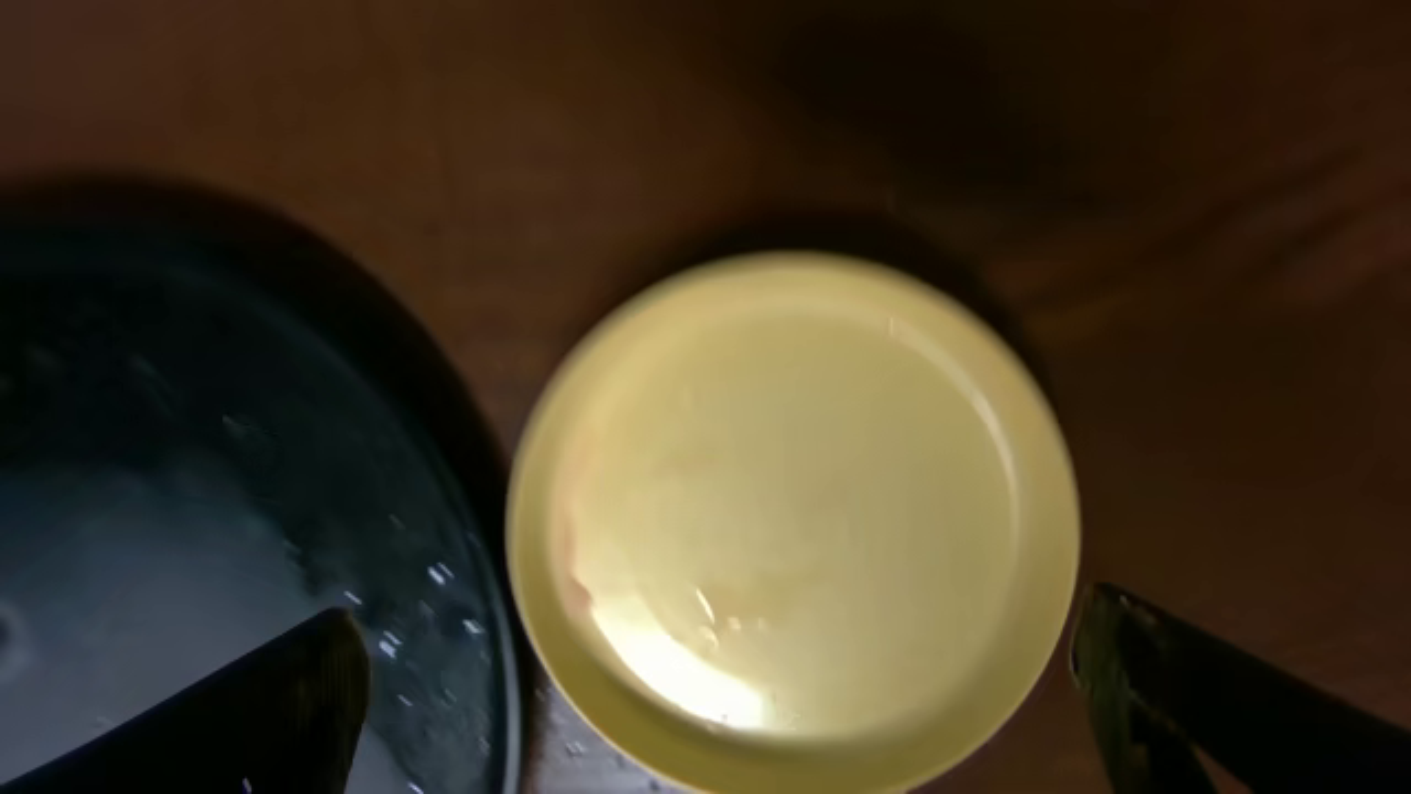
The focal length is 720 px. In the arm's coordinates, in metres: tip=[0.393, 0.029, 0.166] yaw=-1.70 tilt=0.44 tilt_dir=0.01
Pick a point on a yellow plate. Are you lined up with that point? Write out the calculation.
Yellow plate: pixel (796, 499)
Going straight down, the gripper lands at: (730, 492)
Gap right in the image: about 0.024 m
Gap up in the image: about -0.003 m
Image right, in the arm's axes = (cos(yaw), sin(yaw)) = (cos(-1.70), sin(-1.70)) = (-0.129, -0.992)
Image up, in the arm's axes = (-sin(yaw), cos(yaw)) = (0.992, -0.129)
Move = gap right * image right + gap up * image up = 0.024 * (-0.129, -0.992) + (-0.003) * (0.992, -0.129) = (-0.006, -0.023) m
Target = tip + move = (0.393, 0.029) + (-0.006, -0.023) = (0.387, 0.006) m
Distance to move = sqrt((-0.006)^2 + (-0.023)^2) = 0.024 m
Lined up (within 0.02 m)? 0.024 >= 0.02, so no
